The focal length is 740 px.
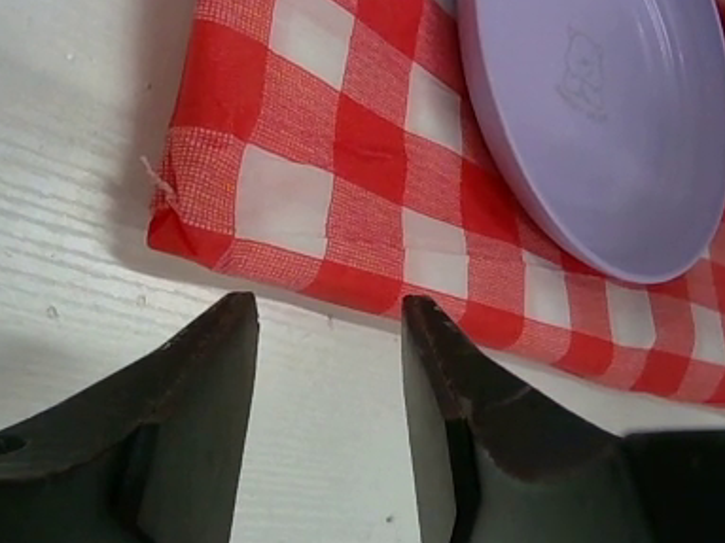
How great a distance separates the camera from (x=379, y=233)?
0.767 feet

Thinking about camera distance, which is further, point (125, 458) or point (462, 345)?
point (462, 345)

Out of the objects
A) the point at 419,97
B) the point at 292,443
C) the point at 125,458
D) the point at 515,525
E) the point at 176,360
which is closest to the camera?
the point at 515,525

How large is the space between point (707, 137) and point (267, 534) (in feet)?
0.963

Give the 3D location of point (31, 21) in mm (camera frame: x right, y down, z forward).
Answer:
(-87, -66, 190)

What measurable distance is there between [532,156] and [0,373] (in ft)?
0.693

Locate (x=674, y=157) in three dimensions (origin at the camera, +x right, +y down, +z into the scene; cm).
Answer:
(15.8, -5.8, 37.0)

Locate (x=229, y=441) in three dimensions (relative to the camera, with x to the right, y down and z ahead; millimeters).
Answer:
(-22, 28, 123)

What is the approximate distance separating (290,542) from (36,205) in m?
0.126

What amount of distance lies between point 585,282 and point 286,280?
153 mm

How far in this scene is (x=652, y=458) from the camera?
0.036 meters

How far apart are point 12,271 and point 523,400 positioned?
14.3 cm

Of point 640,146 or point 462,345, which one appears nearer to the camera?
point 462,345

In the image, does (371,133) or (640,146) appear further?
(640,146)

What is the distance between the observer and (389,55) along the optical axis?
9.70 inches

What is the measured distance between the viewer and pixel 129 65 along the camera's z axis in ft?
0.680

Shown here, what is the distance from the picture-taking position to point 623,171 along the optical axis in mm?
349

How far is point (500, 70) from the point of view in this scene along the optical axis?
0.290 meters

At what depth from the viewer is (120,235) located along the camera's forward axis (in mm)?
203

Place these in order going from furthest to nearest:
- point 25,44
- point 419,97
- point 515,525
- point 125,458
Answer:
point 419,97
point 25,44
point 125,458
point 515,525

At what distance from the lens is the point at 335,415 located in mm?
247

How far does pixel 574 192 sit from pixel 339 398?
14.5cm

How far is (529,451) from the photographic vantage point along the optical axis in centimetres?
7.4
